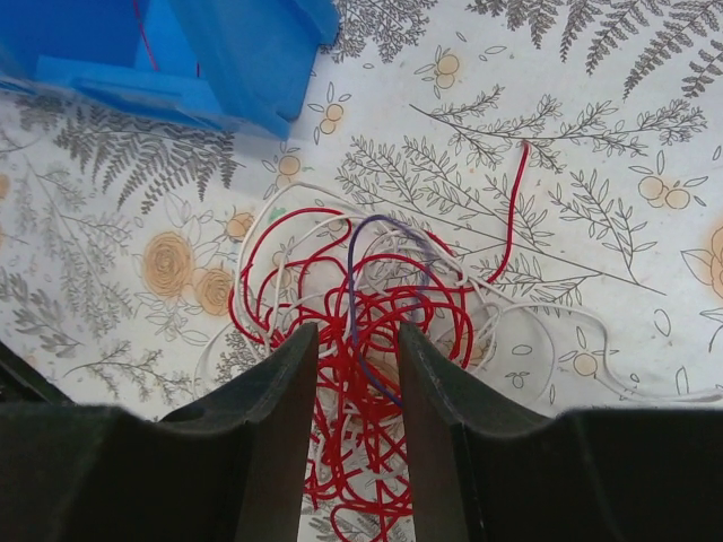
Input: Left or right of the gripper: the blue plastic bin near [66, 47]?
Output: left
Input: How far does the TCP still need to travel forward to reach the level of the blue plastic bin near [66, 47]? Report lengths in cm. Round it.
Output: 17
